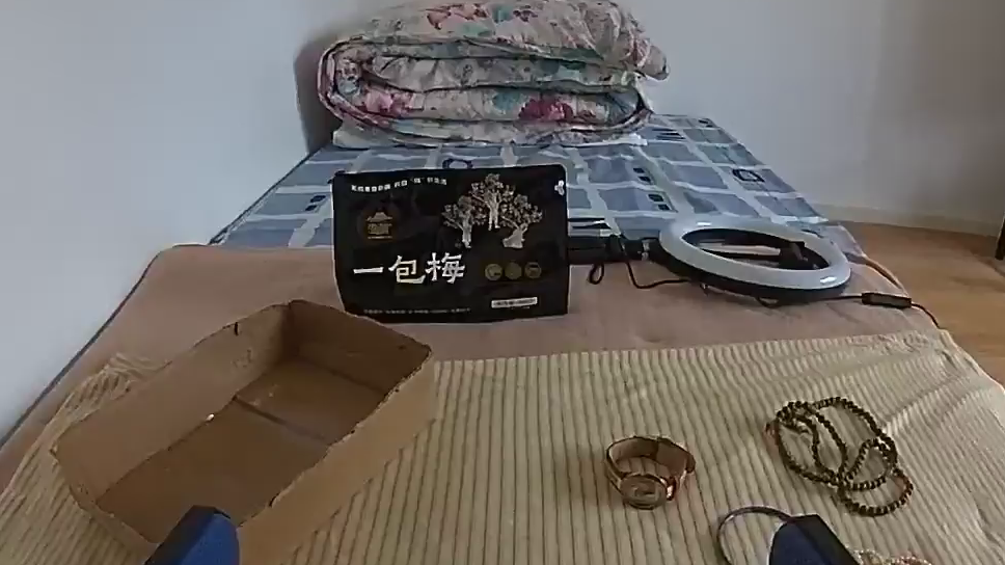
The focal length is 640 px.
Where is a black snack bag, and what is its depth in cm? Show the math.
Location: (453, 245)
Endpoints: (334, 248), (569, 240)
Apparent size = √((569 − 334)² + (248 − 240)²) = 235 px
Physical size ≈ 23.5 cm
Distance = focal length × physical size ÷ apparent size = 640 × 23.5 ÷ 235 = 64.0 cm
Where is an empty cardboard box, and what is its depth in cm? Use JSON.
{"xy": [253, 432], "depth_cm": 47.5}
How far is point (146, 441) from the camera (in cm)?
43.4
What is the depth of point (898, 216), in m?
1.871
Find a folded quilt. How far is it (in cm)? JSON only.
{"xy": [492, 74], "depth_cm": 127.5}
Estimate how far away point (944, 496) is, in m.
0.401
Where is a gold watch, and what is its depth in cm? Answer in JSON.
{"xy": [648, 471], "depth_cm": 45.0}
